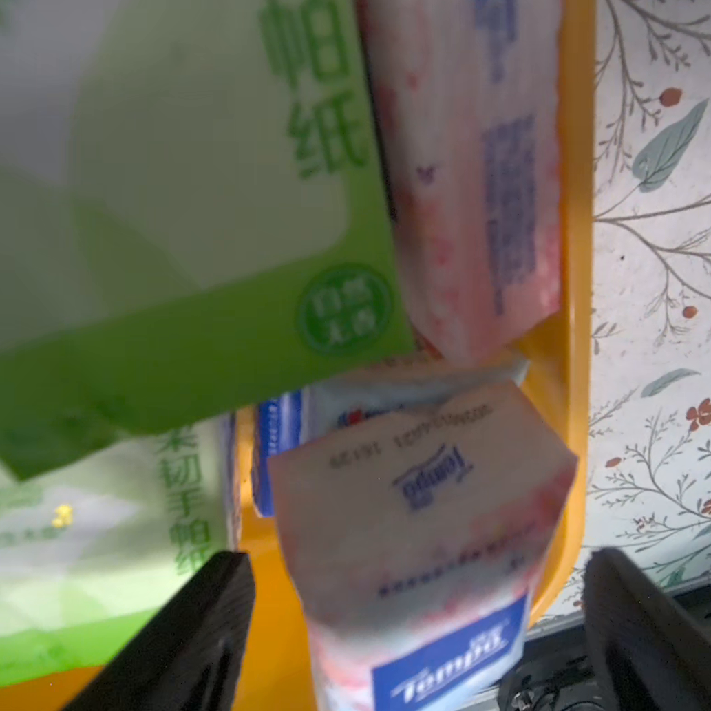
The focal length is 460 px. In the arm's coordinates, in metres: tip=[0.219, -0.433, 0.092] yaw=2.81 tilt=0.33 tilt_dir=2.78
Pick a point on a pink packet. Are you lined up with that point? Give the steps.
Pink packet: at (422, 505)
Where the gripper would land: (410, 574)
Offset right in the image ≈ -0.001 m
Offset up in the image ≈ 0.027 m
Image right, in the arm's axes = (cos(yaw), sin(yaw)) = (cos(2.81), sin(2.81)) = (-0.946, 0.326)
Image up, in the arm's axes = (-sin(yaw), cos(yaw)) = (-0.326, -0.946)
Move = offset right · image right + offset up · image up = -0.001 · (-0.946, 0.326) + 0.027 · (-0.326, -0.946) = (-0.008, -0.026) m
New position = tip + move = (0.219, -0.433) + (-0.008, -0.026) = (0.211, -0.459) m
Length of the move = √((-0.008)² + (-0.026)²) = 0.027 m
Lined up (within 0.02 m)? 0.027 ≥ 0.02, so no
